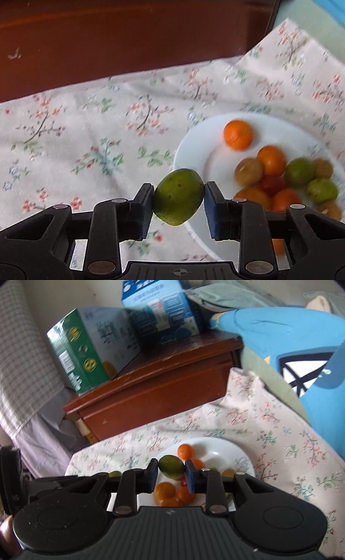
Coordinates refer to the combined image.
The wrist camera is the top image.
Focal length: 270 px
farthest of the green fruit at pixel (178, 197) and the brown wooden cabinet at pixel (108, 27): The brown wooden cabinet
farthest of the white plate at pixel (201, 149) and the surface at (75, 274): The white plate at pixel (201, 149)
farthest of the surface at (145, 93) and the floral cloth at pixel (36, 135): The surface at (145, 93)
